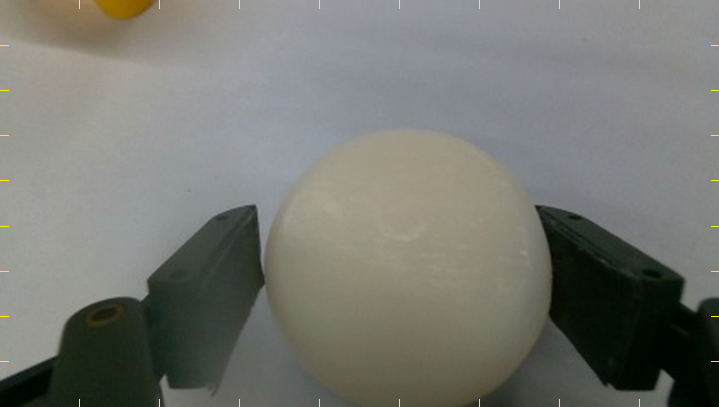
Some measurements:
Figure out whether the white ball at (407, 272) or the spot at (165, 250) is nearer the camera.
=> The white ball at (407, 272) is closest.
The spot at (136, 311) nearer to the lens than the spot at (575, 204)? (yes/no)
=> Yes
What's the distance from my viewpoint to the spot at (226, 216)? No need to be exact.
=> The spot at (226, 216) sits about 0.09 meters away.
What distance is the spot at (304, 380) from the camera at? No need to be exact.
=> 0.11 meters from the camera.
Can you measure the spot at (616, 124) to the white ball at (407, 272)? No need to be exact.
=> About 0.10 meters.
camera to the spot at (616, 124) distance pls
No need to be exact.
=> Maybe 0.12 meters.
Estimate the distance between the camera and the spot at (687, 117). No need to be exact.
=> 0.12 meters from the camera.
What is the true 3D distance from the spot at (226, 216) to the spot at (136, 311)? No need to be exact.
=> roughly 0.03 meters
